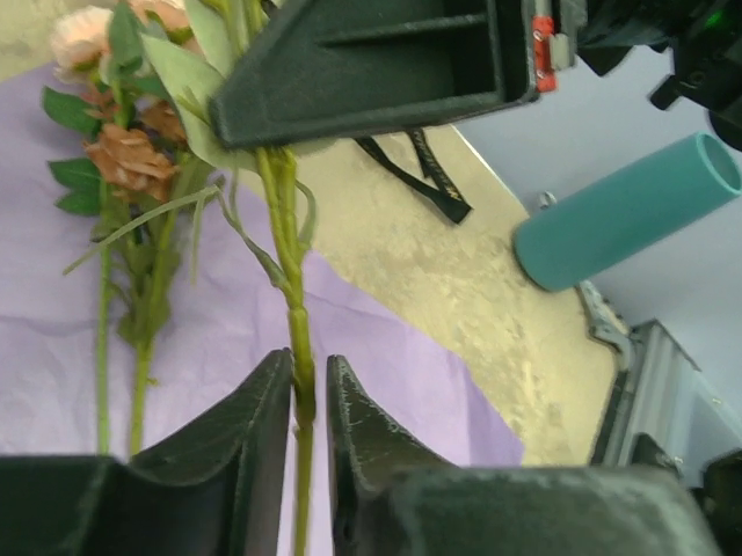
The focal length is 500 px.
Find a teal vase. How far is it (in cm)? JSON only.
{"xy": [663, 191], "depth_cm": 47.3}
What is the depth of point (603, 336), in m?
0.620
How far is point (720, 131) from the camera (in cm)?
20.3
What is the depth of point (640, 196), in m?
0.490
